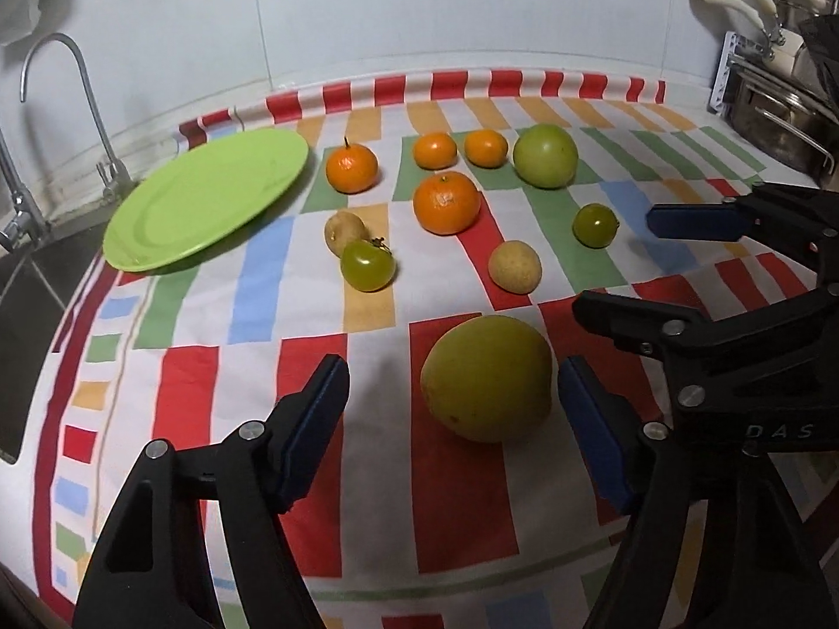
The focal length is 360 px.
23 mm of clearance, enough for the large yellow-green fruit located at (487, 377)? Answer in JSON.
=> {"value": false}
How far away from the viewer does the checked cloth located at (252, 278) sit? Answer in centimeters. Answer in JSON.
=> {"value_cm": 20.1}
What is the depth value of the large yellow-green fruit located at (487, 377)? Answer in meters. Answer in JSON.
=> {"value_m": 0.111}
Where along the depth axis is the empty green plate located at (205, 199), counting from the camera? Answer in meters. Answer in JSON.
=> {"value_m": 0.267}
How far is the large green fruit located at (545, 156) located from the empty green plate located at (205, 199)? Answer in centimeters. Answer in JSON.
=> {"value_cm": 29.3}
